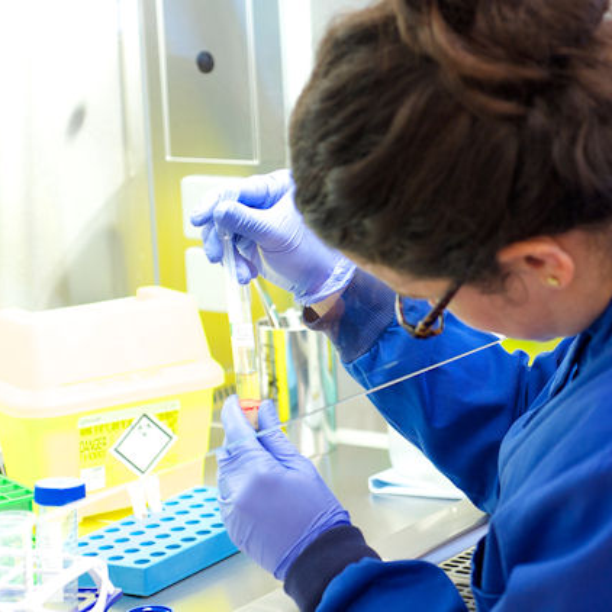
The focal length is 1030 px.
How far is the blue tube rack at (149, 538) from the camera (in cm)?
134.9
